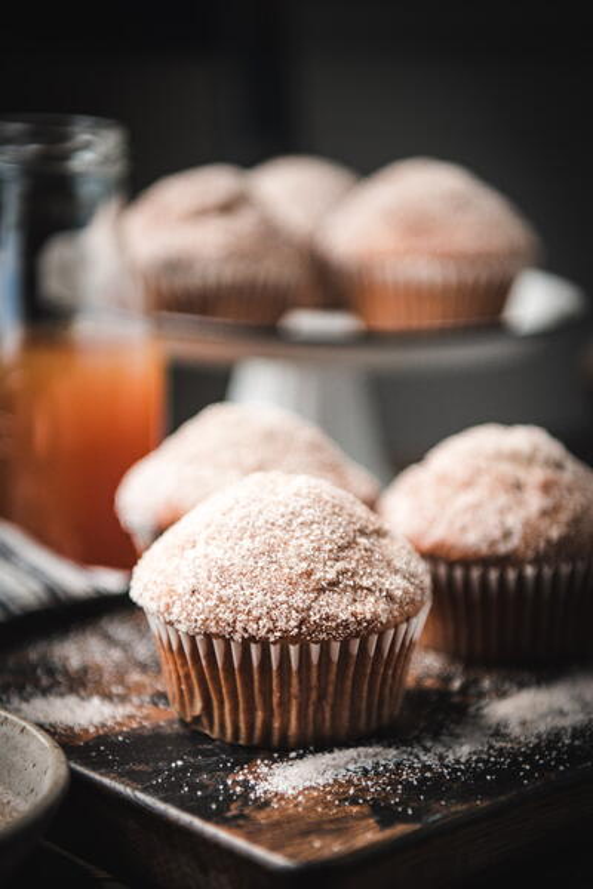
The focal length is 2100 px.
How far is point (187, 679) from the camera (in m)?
0.535
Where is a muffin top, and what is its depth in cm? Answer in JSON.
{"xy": [282, 565], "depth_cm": 52.0}
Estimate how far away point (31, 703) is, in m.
0.554
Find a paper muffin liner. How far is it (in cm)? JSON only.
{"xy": [286, 685], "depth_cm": 52.5}
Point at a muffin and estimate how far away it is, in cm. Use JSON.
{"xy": [282, 612], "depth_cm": 51.4}
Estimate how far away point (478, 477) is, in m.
0.598
